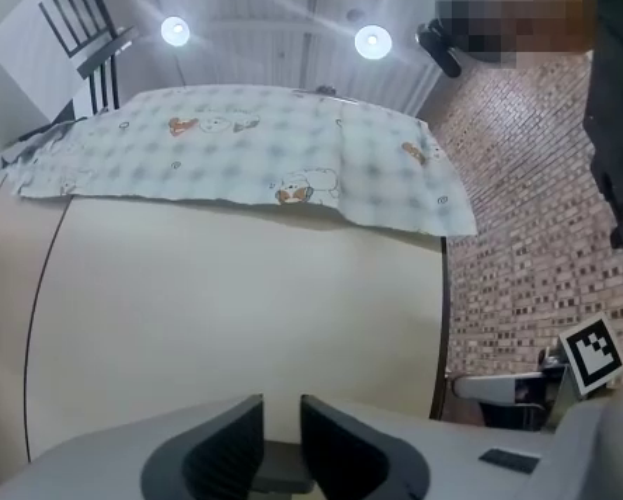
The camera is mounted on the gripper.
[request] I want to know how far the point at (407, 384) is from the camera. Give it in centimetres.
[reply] 30 centimetres
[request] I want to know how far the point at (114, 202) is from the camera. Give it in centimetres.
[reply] 36 centimetres
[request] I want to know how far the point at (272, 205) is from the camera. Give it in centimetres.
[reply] 39 centimetres
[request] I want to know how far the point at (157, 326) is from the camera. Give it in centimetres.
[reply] 28 centimetres
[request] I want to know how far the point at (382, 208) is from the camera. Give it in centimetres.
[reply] 41 centimetres
